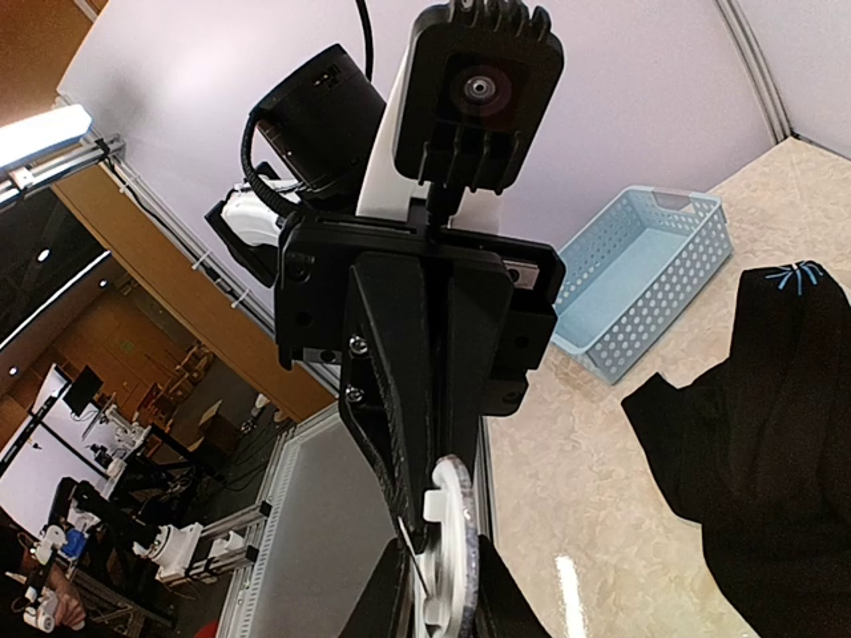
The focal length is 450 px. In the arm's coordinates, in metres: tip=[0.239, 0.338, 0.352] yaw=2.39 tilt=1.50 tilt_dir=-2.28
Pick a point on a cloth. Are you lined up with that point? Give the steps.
Cloth: pixel (746, 445)
Going straight down, the gripper lands at: (434, 553)
Offset right in the image ≈ 0.128 m
Offset up in the image ≈ 0.135 m
Image right, in the arm's axes = (cos(yaw), sin(yaw)) = (cos(2.39), sin(2.39)) = (-0.731, 0.683)
Image up, in the arm's axes = (-sin(yaw), cos(yaw)) = (-0.683, -0.731)
Move = offset right * image right + offset up * image up = 0.128 * (-0.731, 0.683) + 0.135 * (-0.683, -0.731) = (-0.186, -0.011) m
Goal = tip + move = (0.239, 0.338) + (-0.186, -0.011) = (0.053, 0.327) m
Distance to move = sqrt((-0.186)^2 + (-0.011)^2) = 0.186 m
Lined up (within 0.02 m)? 0.186 >= 0.02, so no
